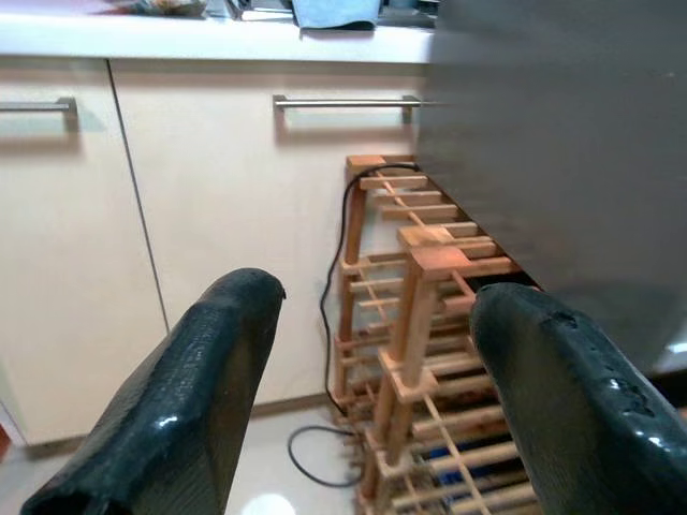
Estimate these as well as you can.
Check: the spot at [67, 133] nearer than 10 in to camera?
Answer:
No.
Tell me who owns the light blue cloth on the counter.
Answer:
I can't tell from the photo who owns the light blue cloth.
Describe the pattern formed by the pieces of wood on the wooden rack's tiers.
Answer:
Parallel slats with gaps
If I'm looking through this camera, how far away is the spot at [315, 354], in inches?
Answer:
The depth is 33.5 in.
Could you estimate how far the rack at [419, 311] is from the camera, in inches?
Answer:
Estimated at 17.8 in.
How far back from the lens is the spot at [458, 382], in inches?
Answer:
About 20.2 in from the camera.
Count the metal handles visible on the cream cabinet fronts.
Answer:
There are two metal handles visible.
